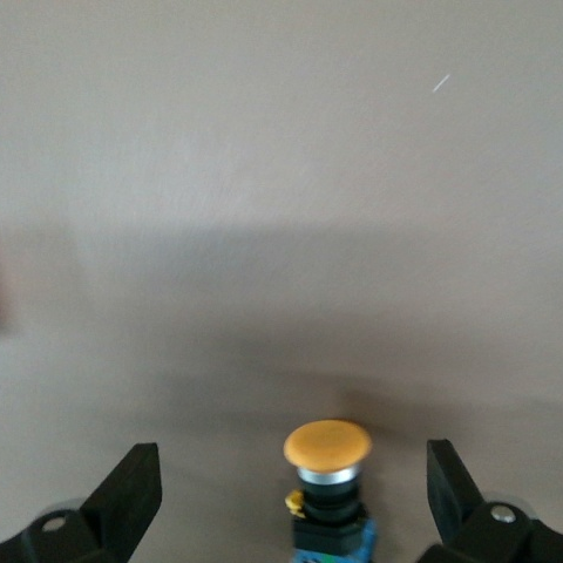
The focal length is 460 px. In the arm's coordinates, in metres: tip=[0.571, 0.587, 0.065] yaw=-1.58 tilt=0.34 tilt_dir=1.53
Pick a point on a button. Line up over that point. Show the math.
Button: pixel (329, 482)
Where the gripper would land: (344, 390)
Gap right in the image ≈ 0.003 m
Gap up in the image ≈ -0.028 m
Image right, in the arm's axes = (cos(yaw), sin(yaw)) = (cos(-1.58), sin(-1.58)) = (-0.009, -1.000)
Image up, in the arm's axes = (-sin(yaw), cos(yaw)) = (1.000, -0.009)
Move = gap right · image right + gap up · image up = 0.003 · (-0.009, -1.000) + (-0.028) · (1.000, -0.009) = (-0.028, -0.003) m
Target = tip + move = (0.571, 0.587) + (-0.028, -0.003) = (0.543, 0.584) m
Length of the move = √((-0.028)² + (-0.003)²) = 0.028 m
Lined up before moving (within 0.02 m)? 0.028 ≥ 0.02, so no
